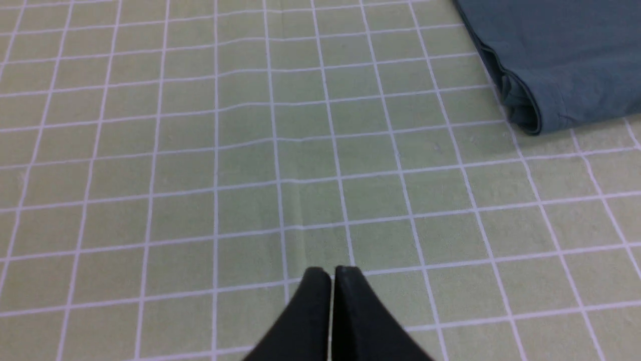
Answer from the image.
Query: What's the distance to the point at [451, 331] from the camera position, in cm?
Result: 28.4 centimeters
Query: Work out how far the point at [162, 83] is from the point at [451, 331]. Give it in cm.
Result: 30.1 centimeters
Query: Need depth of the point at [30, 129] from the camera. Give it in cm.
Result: 36.5 centimeters
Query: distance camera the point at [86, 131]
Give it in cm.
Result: 36.4 centimeters
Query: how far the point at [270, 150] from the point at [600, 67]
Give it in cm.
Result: 26.4 centimeters
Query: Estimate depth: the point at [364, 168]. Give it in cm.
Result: 34.5 centimeters
